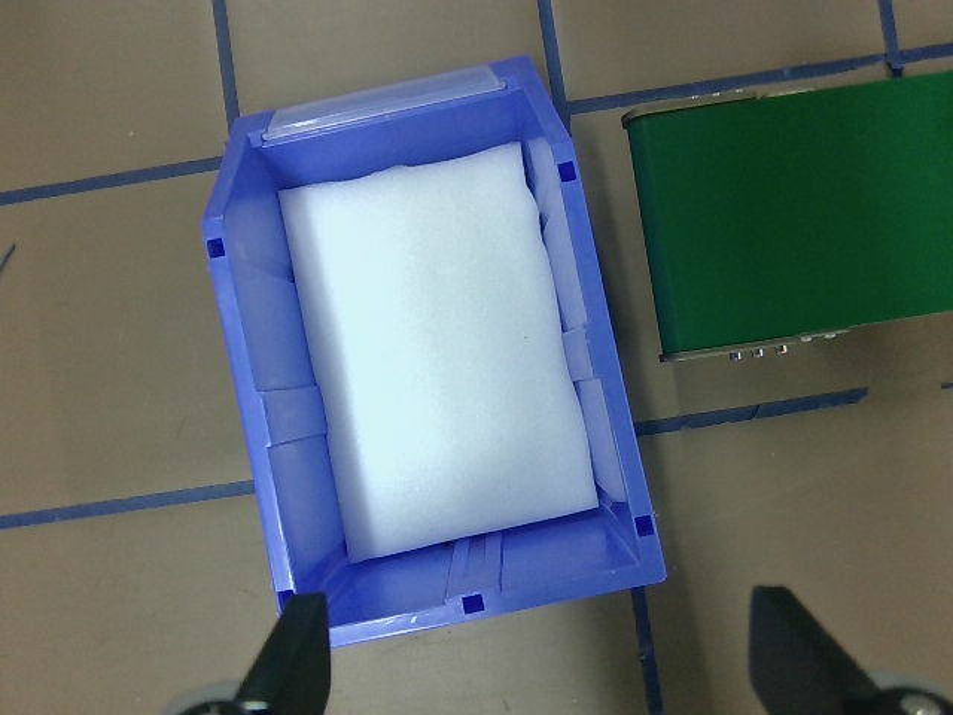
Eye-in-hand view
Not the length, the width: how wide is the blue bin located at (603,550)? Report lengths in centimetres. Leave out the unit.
20.1
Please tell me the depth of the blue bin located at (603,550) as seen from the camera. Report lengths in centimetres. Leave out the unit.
38.8
